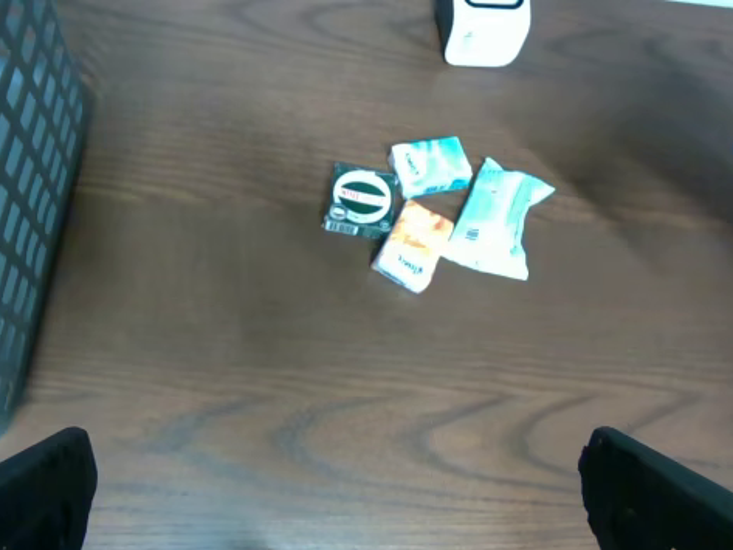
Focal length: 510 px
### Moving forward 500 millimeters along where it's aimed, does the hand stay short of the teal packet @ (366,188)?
No.

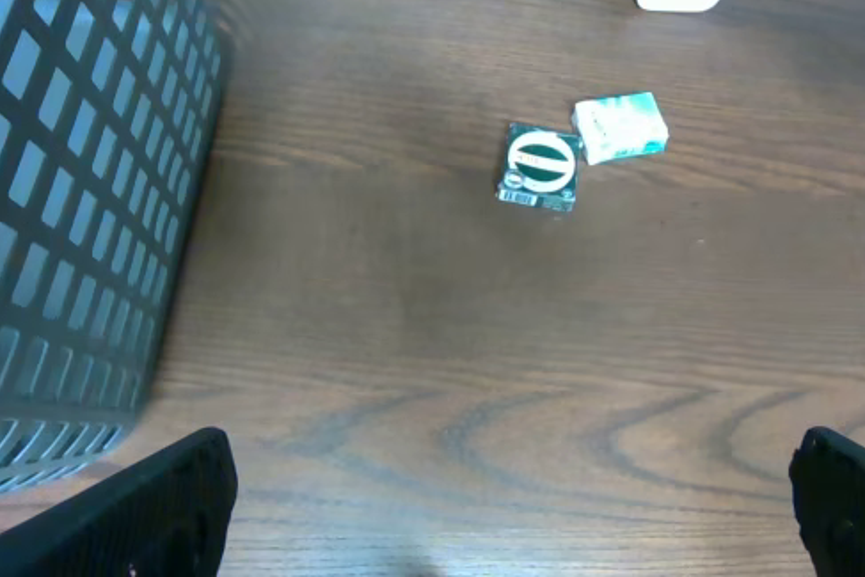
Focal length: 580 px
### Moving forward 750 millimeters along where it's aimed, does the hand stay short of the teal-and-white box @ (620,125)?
No.

